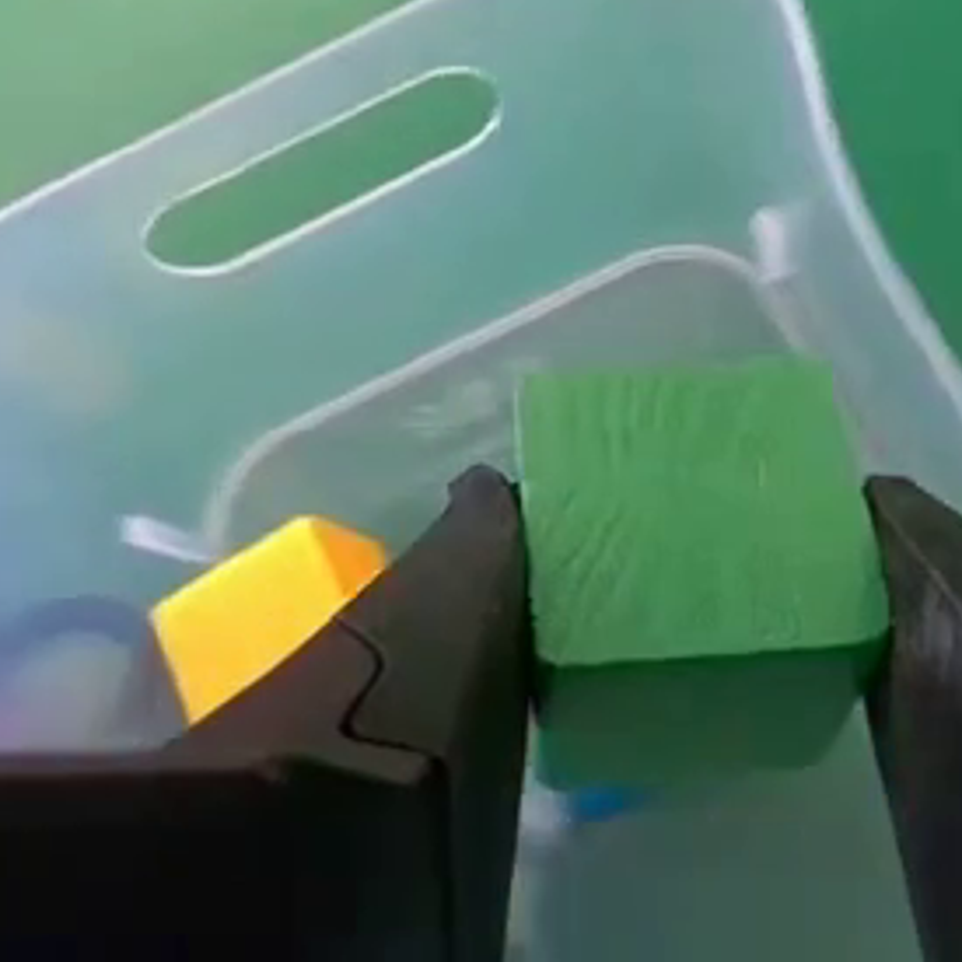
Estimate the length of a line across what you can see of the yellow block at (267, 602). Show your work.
Real size ≈ 3.7 cm
Opposite edges: (168, 669), (366, 537)
Size in the image = √((366 - 168)² + (669 - 537)²) = 238 px
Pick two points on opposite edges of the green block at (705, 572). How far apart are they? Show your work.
Real size ≈ 3.9 cm
Opposite edges: (692, 363), (719, 778)
Size in the image = √((719 - 692)² + (778 - 363)²) = 416 px
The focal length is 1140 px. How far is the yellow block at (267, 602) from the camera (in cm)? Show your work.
Distance = focal length · real size / size in the image = 1140 · 3.7 / 238 = 17.7 cm
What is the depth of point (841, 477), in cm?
9.6
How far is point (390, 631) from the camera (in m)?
0.07
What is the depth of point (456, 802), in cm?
6.8
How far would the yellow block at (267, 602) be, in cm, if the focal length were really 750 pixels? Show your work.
Distance = focal length · real size / size in the image = 750 · 3.7 / 238 = 11.7 cm
